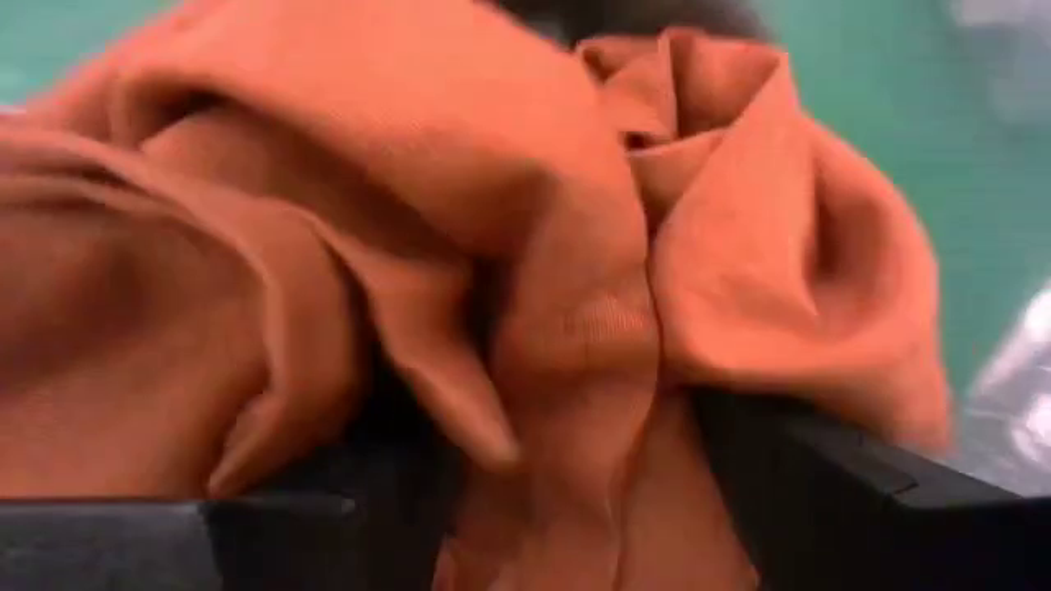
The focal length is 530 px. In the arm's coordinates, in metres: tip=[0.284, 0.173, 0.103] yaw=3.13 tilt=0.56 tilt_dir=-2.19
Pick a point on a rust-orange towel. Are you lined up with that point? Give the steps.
Rust-orange towel: at (573, 409)
Going straight down, the gripper lands at: (580, 392)
Error right in the image: about -0.012 m
Error up in the image: about 0.000 m
Image right, in the arm's axes = (cos(yaw), sin(yaw)) = (cos(3.13), sin(3.13)) = (-1.000, 0.012)
Image up, in the arm's axes = (-sin(yaw), cos(yaw)) = (-0.012, -1.000)
Move = error right * image right + error up * image up = -0.012 * (-1.000, 0.012) + 0.000 * (-0.012, -1.000) = (0.012, 0.000) m
Goal = tip + move = (0.284, 0.173) + (0.012, 0.000) = (0.296, 0.173) m
Length of the move = sqrt(0.012^2 + 0.000^2) = 0.012 m
Lined up (within 0.02 m)? 0.012 < 0.02, so yes
